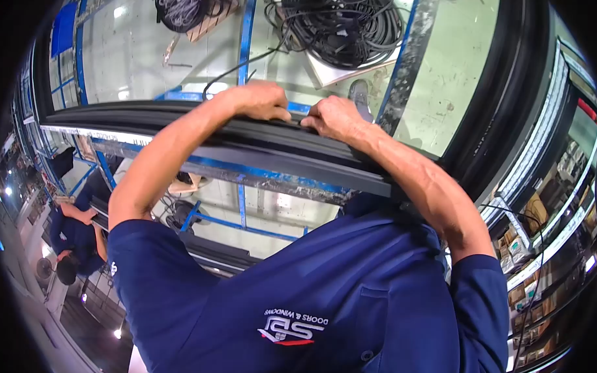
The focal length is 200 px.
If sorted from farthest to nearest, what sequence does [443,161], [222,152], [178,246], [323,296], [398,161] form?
[443,161]
[222,152]
[398,161]
[178,246]
[323,296]

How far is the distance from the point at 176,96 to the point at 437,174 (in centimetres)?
137.9

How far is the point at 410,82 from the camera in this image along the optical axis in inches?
12.34

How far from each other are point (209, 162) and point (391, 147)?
1.514 ft

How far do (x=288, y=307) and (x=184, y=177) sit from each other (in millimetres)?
1683

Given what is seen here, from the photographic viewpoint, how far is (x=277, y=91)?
0.332m

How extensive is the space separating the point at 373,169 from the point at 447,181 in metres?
0.135

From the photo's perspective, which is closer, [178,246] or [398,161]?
[178,246]

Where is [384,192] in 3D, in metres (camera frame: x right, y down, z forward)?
(0.143, 0.009, 0.315)

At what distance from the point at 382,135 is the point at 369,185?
0.083 meters

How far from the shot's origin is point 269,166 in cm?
31.4

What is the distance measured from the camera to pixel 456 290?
0.508ft

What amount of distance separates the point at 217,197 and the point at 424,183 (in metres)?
1.873

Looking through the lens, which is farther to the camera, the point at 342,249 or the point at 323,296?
the point at 342,249

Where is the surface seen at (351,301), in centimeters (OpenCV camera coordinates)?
(5.3, 11.5, 17.3)

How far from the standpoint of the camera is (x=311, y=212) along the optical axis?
5.892 ft

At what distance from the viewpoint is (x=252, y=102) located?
30.0 cm

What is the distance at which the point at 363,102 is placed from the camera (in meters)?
1.021

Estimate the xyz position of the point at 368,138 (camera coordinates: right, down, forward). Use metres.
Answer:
(0.109, -0.075, 0.293)

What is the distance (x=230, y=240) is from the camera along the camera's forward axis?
2.305 metres

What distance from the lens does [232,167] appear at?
1.730 feet

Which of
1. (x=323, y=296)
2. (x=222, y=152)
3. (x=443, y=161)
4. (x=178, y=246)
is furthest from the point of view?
(x=443, y=161)
